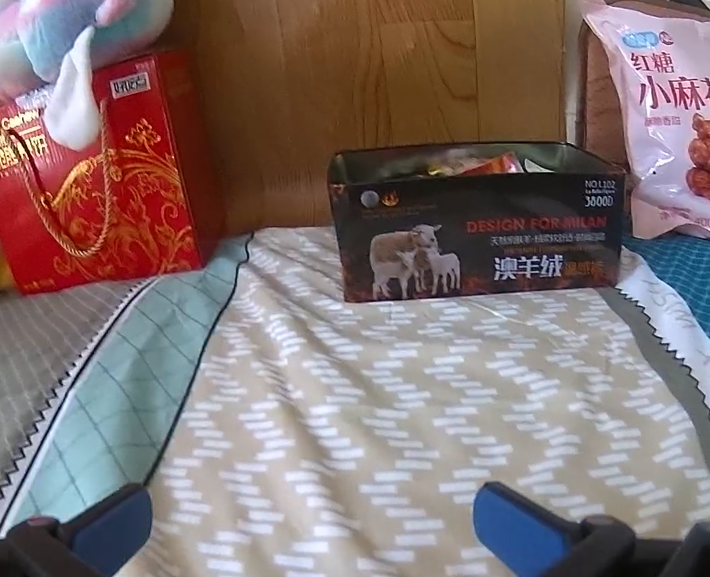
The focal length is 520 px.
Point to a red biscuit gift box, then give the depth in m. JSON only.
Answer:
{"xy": [93, 177], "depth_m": 0.395}

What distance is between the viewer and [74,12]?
0.299 meters

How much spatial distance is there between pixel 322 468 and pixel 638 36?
454 millimetres

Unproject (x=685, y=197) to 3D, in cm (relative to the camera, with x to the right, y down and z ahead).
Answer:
(29.0, -9.1, 38.1)

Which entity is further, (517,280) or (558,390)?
(517,280)

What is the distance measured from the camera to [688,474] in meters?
0.185

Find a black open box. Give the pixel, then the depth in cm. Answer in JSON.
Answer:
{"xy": [476, 222], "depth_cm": 32.0}

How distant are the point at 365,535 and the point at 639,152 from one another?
399mm

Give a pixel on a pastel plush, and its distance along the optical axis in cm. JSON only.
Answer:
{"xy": [65, 18], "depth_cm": 30.0}

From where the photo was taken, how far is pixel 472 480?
20.3 centimetres

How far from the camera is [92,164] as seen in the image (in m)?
0.390

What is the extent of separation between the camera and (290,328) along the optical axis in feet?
1.014

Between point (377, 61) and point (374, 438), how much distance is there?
14.23 inches

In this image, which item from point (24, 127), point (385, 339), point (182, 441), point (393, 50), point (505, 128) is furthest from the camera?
point (505, 128)

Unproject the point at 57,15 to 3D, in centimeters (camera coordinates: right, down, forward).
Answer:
(-21.2, -21.5, 29.7)

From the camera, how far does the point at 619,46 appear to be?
390 mm

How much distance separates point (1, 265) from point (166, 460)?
0.363 m

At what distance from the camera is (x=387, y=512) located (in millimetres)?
194

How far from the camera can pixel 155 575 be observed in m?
0.164

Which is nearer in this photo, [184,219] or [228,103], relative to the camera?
[184,219]
